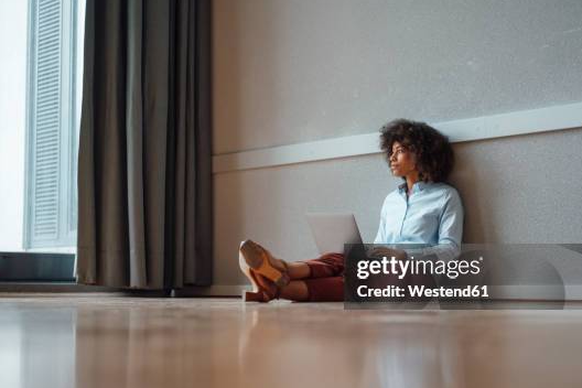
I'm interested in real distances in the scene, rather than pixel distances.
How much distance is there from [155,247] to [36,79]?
3.51ft

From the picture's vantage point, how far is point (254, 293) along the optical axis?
83.4 inches

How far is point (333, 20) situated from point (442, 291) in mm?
1930

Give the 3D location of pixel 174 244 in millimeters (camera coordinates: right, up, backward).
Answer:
(-632, -273, -3754)

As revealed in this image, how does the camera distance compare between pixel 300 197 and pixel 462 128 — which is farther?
pixel 300 197

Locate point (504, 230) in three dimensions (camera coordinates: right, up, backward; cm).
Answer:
(87, -15, -283)

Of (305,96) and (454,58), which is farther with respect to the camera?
(305,96)

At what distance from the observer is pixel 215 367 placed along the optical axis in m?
0.22

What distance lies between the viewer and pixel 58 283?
3.48 metres

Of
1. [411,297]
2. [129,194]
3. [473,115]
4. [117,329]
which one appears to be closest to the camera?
[117,329]

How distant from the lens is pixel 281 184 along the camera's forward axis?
3.64 metres

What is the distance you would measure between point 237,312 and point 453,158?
2.03 meters

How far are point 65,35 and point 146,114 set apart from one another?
1.98 ft

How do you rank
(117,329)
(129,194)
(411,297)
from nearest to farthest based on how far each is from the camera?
(117,329)
(411,297)
(129,194)

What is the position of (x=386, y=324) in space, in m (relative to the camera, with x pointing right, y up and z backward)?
(0.09, -0.12, -0.62)

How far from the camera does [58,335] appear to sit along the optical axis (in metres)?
0.40

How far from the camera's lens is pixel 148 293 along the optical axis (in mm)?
3652

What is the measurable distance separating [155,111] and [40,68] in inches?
24.8

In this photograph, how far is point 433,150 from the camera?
9.54 ft

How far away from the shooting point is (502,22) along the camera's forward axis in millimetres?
2934

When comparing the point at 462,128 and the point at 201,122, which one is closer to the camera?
the point at 462,128

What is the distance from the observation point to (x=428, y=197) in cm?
292

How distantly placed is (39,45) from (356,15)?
1.65 meters
